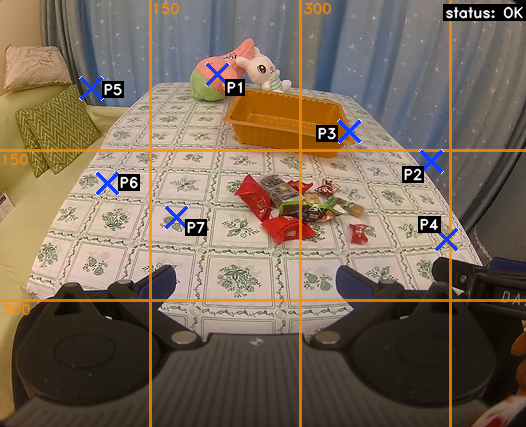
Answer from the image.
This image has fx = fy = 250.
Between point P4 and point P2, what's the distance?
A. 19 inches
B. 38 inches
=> B
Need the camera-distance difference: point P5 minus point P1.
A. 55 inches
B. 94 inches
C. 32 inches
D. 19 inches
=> D
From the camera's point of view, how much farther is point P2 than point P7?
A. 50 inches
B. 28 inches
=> B
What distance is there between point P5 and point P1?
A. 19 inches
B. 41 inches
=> B
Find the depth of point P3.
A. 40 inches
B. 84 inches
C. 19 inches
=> C
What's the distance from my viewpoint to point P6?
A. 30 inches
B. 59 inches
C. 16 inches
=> C
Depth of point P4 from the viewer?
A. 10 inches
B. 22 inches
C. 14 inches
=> C
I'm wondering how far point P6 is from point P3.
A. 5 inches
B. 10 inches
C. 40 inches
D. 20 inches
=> D
